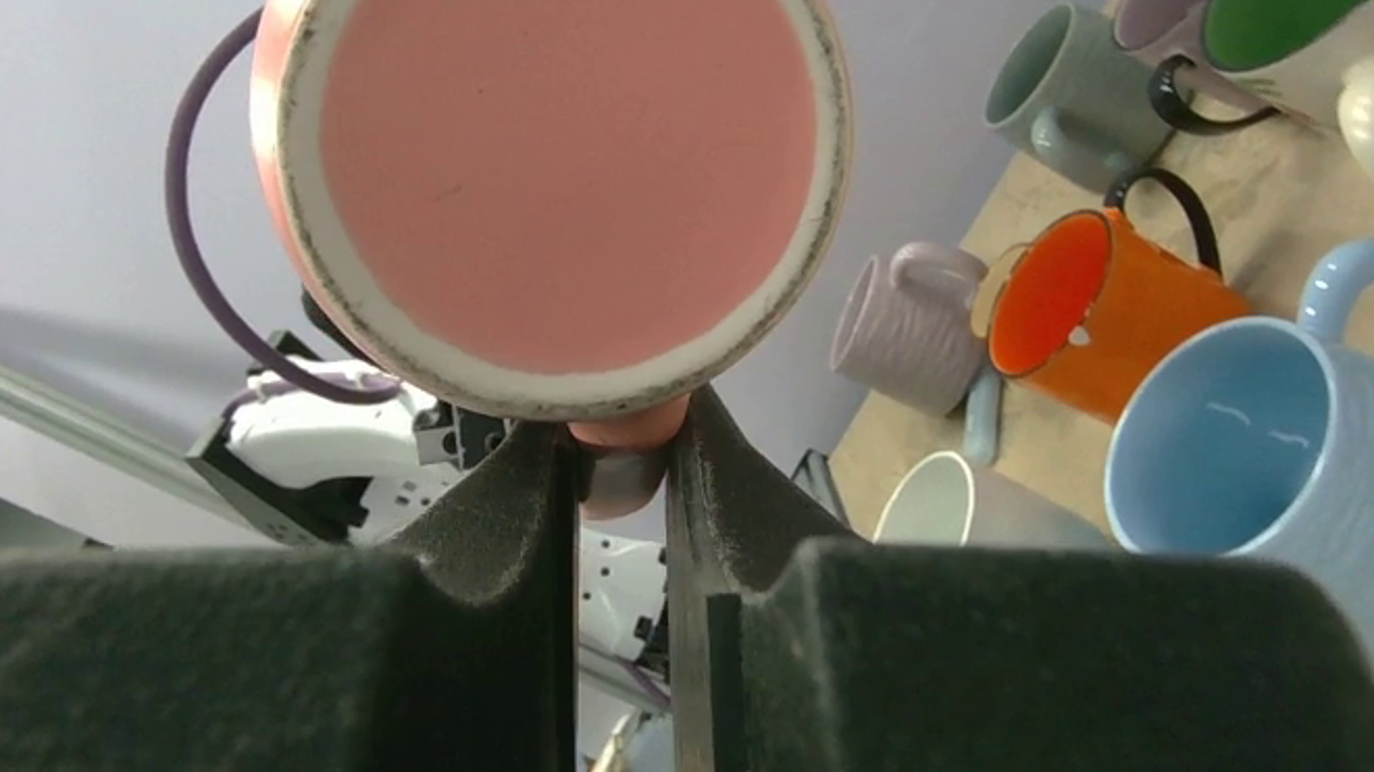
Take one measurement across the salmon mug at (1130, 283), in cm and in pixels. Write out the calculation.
True size ≈ 12.4 cm
Edge pixels: (1012, 378), (1209, 221)
Size in the image = sqrt((1209 - 1012)^2 + (378 - 221)^2) = 252 px
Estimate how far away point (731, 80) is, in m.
0.081
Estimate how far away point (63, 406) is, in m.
0.874
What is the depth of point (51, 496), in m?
1.004
